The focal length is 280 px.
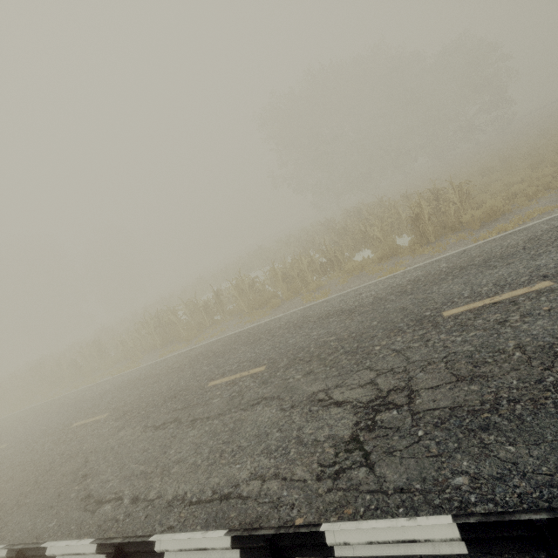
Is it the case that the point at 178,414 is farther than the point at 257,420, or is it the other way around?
the point at 178,414

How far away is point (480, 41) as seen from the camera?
2944 centimetres

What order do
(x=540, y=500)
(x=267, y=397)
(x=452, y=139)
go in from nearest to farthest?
(x=540, y=500), (x=267, y=397), (x=452, y=139)

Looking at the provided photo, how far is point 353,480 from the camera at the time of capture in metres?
3.35

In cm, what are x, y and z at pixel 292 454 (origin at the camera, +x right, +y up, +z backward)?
(20, -258, -410)

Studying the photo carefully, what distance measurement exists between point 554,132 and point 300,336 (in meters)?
23.1

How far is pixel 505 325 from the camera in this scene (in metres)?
4.43

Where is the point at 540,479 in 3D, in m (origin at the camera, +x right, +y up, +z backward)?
(2.41, -1.85, -2.57)

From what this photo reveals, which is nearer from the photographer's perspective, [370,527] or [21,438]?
[370,527]

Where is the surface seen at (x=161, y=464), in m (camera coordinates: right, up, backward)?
(-2.23, -3.52, -5.30)

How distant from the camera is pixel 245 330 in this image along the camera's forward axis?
1052cm

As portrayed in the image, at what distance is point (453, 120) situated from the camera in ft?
112

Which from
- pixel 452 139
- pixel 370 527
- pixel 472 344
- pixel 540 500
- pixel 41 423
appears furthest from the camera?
pixel 452 139

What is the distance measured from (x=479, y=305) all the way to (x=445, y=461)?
10.6 ft

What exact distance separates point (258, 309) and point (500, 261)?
9.01m

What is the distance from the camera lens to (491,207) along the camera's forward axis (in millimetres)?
9758

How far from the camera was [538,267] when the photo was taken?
5.46 meters

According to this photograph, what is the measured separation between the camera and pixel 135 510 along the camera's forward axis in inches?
180

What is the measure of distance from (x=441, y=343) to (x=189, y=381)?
6722mm

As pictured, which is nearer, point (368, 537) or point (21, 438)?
point (368, 537)

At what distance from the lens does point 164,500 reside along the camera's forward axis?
4.48 m
